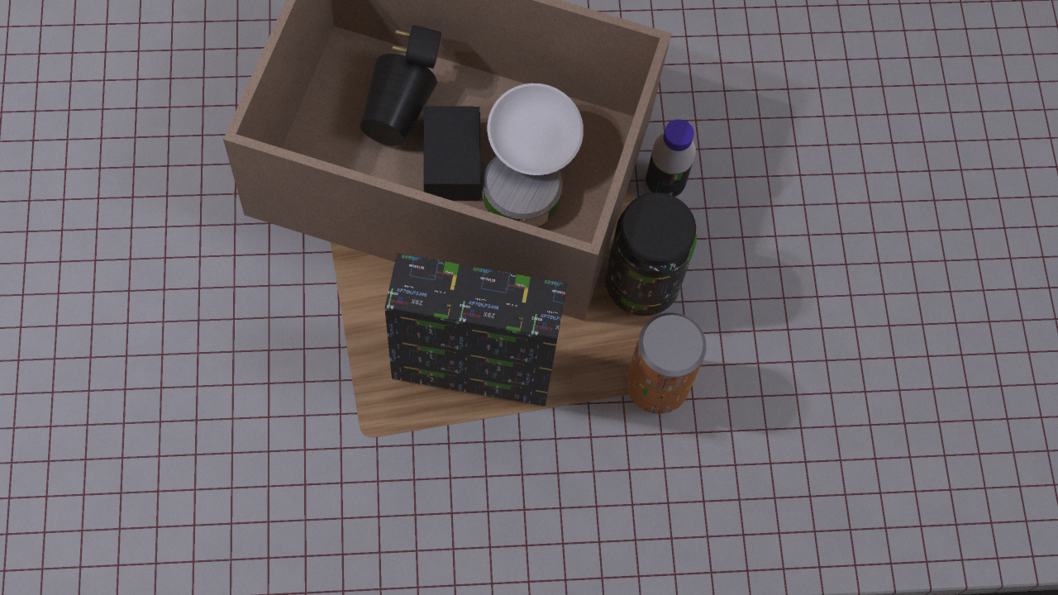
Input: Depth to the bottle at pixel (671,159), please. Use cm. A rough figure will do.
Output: From the lens, the bottle at pixel (671,159) is about 161 centimeters away.
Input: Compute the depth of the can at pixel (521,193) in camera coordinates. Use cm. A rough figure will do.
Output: By my estimate, the can at pixel (521,193) is 165 centimeters from the camera.
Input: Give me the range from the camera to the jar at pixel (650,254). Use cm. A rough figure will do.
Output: The camera's distance to the jar at pixel (650,254) comes out to 152 centimeters.
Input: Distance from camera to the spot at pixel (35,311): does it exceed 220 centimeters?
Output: no
